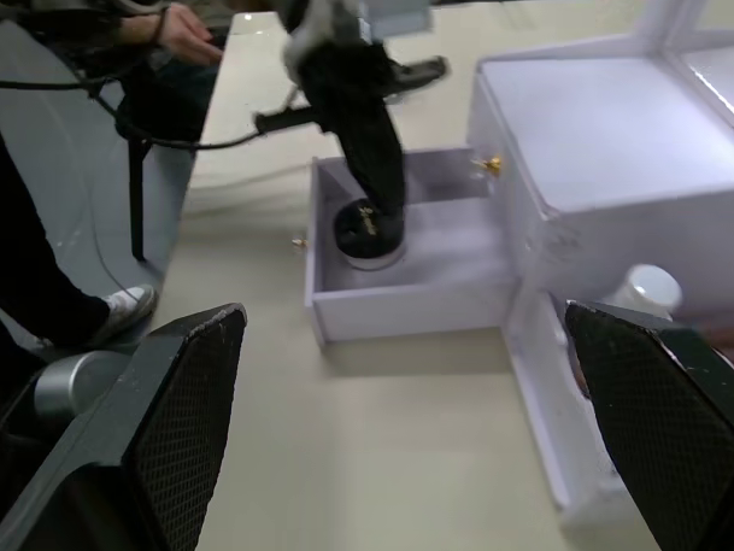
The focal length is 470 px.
Query: How far off is the spot at (603, 261) from whoever took this picture? No need to be exact. Write numbers in words.
Result: ten inches
Query: Which has the larger depth value, the spot at (600, 218) or the spot at (720, 359)?
Result: the spot at (600, 218)
Query: Could you tell me how far apart the spot at (177, 233) and the spot at (201, 198) really are? No need to be exact. Write numbers in words.
Result: two inches
Query: Checking: how far is the spot at (603, 261) from the spot at (720, 359)? No need to be exact. Write numbers in words.
Result: eight inches
Query: Estimate the camera's range to the spot at (333, 242). No need to be exact. Write numbers in words.
Result: fifteen inches
Query: camera to the spot at (177, 233) distance pls
No need to be exact. Write numbers in words.
Result: sixteen inches
Query: Looking at this photo, what's the depth of the spot at (201, 198)? No need to be exact. Write numbers in words.
Result: seventeen inches
Query: Depth to the spot at (555, 216), please. No need to be exact. Write numbers in words.
Result: nine inches
